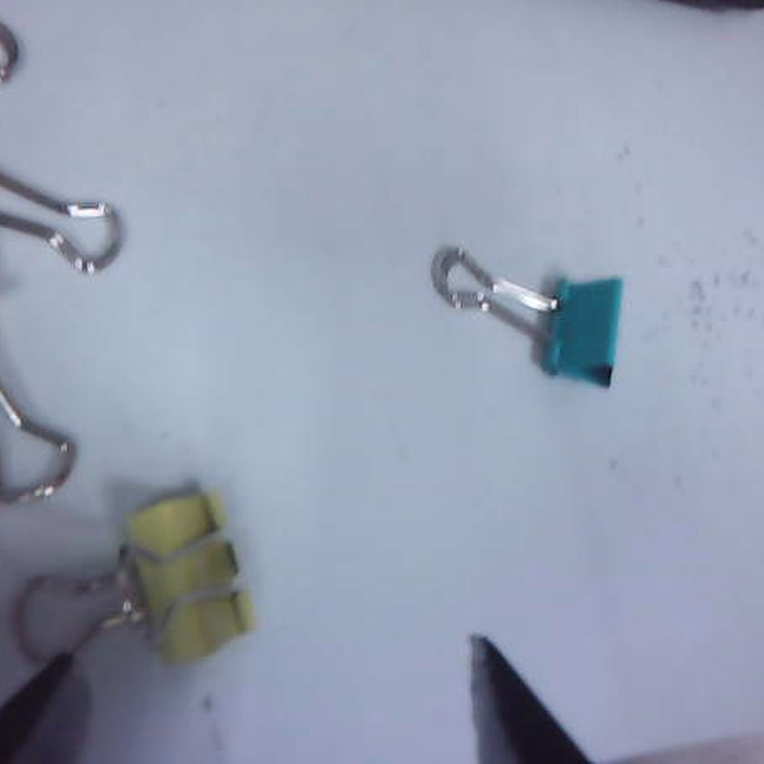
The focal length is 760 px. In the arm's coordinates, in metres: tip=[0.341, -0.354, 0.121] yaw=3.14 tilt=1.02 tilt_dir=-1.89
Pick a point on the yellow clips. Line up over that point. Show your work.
Yellow clips: pixel (190, 575)
Spot straight below the gripper: (187, 680)
Offset right in the image ≈ -0.003 m
Offset up in the image ≈ 0.015 m
Image right, in the arm's axes = (cos(yaw), sin(yaw)) = (cos(3.14), sin(3.14)) = (-1.000, 0.002)
Image up, in the arm's axes = (-sin(yaw), cos(yaw)) = (-0.002, -1.000)
Move = offset right * image right + offset up * image up = -0.003 * (-1.000, 0.002) + 0.015 * (-0.002, -1.000) = (0.003, -0.015) m
New position = tip + move = (0.341, -0.354) + (0.003, -0.015) = (0.344, -0.369) m
Distance to move = sqrt(0.003^2 + (-0.015)^2) = 0.015 m
Lined up already (within 0.02 m)? 0.015 < 0.02, so yes
